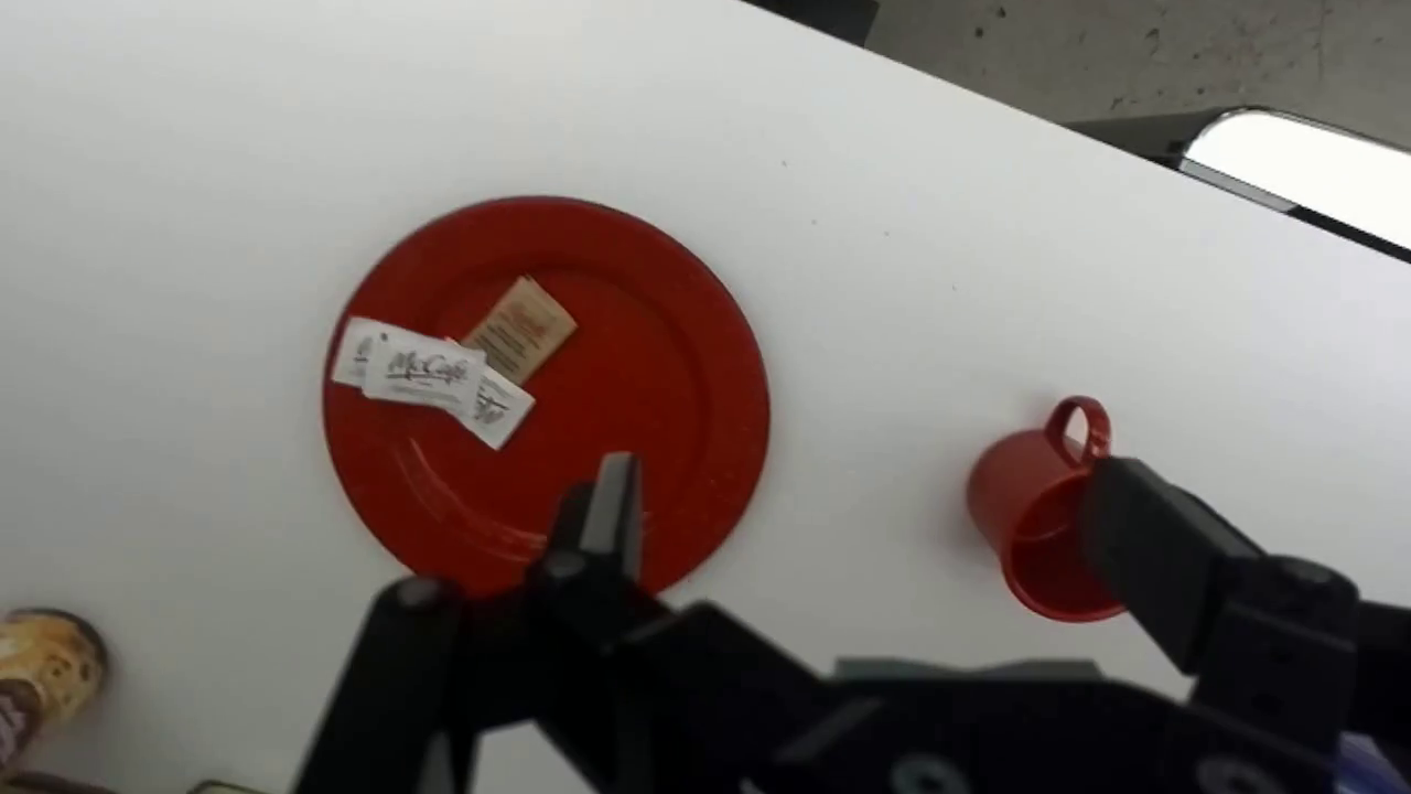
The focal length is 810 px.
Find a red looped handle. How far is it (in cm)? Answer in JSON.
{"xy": [1075, 404], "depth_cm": 47.6}
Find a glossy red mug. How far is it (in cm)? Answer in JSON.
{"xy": [1031, 472], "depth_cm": 45.2}
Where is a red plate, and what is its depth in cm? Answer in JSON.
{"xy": [648, 387], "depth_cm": 48.4}
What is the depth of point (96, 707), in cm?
55.1
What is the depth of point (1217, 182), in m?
0.522
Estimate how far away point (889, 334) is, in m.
0.478
